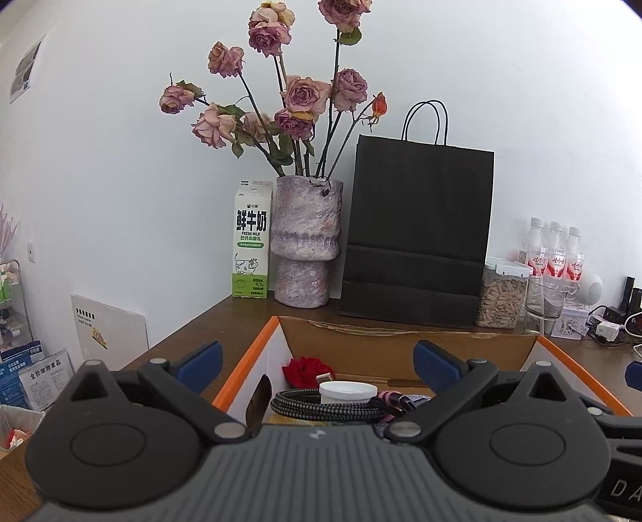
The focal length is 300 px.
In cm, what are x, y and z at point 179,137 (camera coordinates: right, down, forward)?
(-35.5, -33.5, 65.5)

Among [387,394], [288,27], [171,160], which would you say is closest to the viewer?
[387,394]

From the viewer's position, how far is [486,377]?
0.08 meters

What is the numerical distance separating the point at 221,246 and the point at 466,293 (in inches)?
21.42

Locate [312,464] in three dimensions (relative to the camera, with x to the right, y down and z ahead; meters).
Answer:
(-0.001, 0.037, 0.048)

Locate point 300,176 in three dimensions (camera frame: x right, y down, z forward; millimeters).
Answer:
(-31, -160, 504)

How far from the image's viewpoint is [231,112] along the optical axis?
17.32 inches

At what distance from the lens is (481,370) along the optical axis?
0.280ft

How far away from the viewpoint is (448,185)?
477 millimetres

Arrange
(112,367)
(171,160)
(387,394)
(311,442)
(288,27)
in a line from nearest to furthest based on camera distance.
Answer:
(311,442) < (387,394) < (288,27) < (171,160) < (112,367)

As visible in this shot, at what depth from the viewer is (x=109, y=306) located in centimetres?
80.8

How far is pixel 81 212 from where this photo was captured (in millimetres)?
767

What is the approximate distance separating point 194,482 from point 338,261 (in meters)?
0.57

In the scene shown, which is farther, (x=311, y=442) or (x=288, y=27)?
(x=288, y=27)

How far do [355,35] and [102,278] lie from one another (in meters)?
0.96

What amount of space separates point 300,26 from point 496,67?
1.549ft

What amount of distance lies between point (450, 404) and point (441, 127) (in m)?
0.62

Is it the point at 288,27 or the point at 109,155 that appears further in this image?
the point at 109,155

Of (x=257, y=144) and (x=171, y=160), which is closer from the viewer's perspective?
(x=257, y=144)

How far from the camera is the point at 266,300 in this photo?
59.0 cm

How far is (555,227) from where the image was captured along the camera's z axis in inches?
20.21

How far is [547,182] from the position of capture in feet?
1.70

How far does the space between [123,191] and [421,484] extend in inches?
36.67
